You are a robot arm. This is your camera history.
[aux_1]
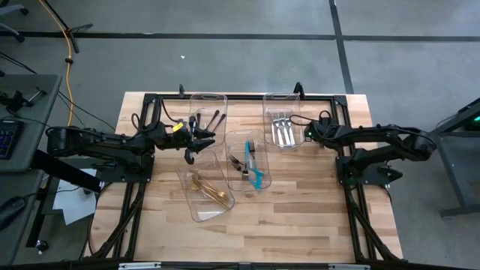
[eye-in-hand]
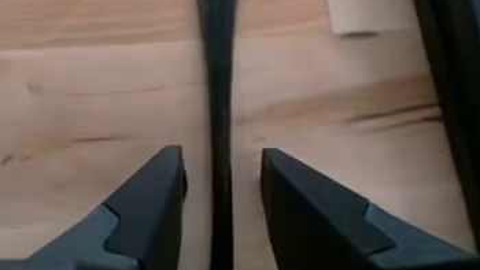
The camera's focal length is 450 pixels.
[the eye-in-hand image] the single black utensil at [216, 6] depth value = 11.3 cm.
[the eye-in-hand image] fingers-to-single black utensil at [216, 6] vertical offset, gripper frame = Up 3.5 cm.
